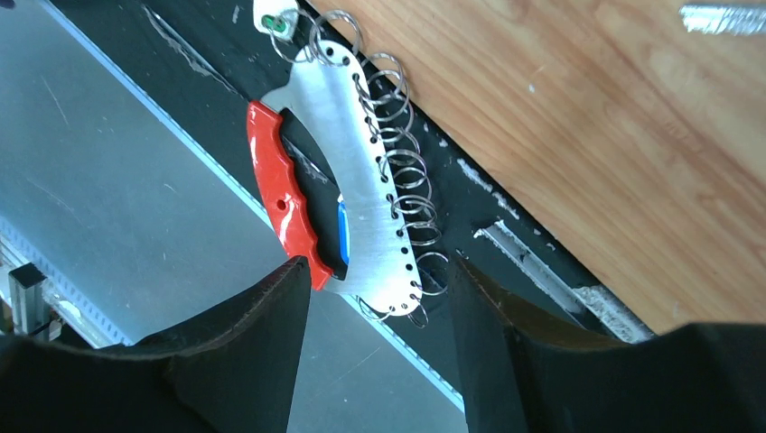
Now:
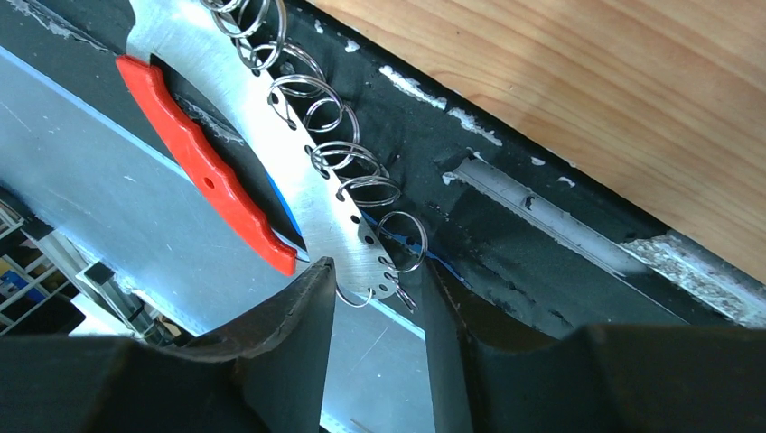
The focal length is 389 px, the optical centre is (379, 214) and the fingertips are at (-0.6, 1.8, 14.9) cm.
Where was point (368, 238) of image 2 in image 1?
[409, 265]
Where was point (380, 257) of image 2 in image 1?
[413, 281]
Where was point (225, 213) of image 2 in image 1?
[282, 231]
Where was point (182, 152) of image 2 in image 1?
[268, 178]
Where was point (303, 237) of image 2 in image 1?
[349, 259]
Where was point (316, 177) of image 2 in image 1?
[386, 216]
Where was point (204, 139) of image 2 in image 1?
[293, 172]
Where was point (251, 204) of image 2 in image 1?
[310, 227]
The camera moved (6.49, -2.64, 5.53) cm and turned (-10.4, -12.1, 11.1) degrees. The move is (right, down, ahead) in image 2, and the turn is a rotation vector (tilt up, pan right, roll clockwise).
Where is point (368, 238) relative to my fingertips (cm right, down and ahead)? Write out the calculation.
Match in image 1: (409, 265)
Lens distortion: small
Without the rotation = (409, 265) rotated by (10.4, 12.1, -11.1) degrees = (496, 180)
Parallax in x = 496 - 368 = 128 px
Pixels from centre = 496 - 379 = 117 px
Depth = (focal length * move right - pixels from centre * move ahead) / parallax = (389 * 6.49 - 117 * 5.53) / 128 = (2524.61 - 647.01) / 128 = 1877.6 / 128 = 14.7 cm
Right of the camera = (x - centre x) * depth / focal length = (368 - 379) * 14.7 / 389 = -0.4 cm
Down from the camera = (y - centre y) * depth / focal length = (238 - 214) * 14.7 / 389 = 0.9 cm
Offset = (right, down, depth) - fingertips = (-0.4, 0.9, 14.7) - (-0.6, 1.8, 14.9) = (0.2, -0.9, -0.2) cm
Between the fingers? yes
